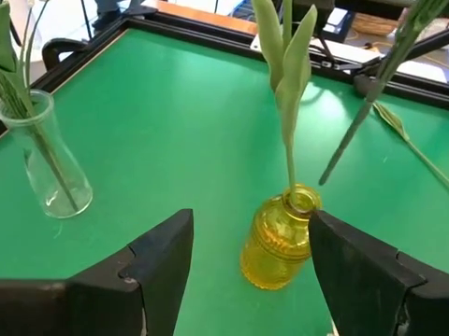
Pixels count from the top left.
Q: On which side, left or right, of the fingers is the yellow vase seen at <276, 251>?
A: I'd say right.
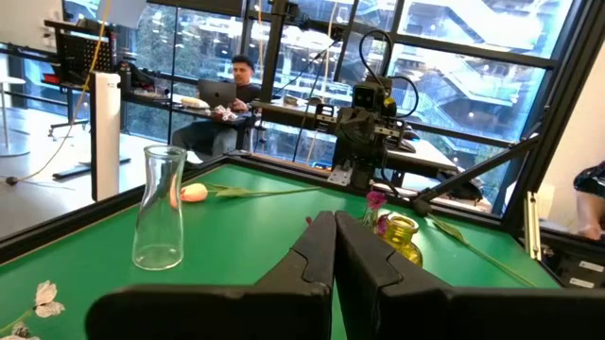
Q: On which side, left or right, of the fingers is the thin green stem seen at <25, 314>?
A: I'd say left.
